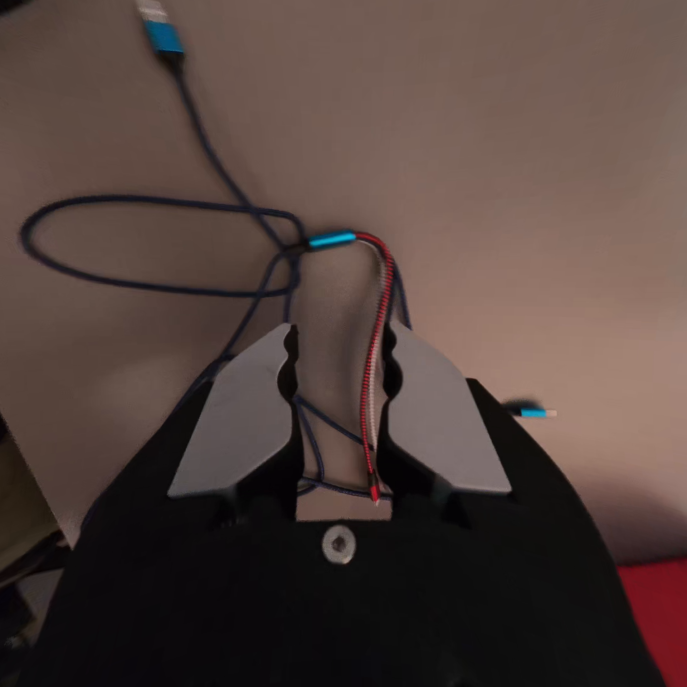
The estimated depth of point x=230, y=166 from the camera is 6.8 inches.
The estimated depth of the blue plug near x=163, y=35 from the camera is 6.1 inches.
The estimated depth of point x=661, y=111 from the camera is 6.4 inches.
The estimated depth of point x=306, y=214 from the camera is 7.0 inches.
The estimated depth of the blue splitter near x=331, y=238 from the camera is 6.7 inches.
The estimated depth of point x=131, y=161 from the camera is 6.8 inches.
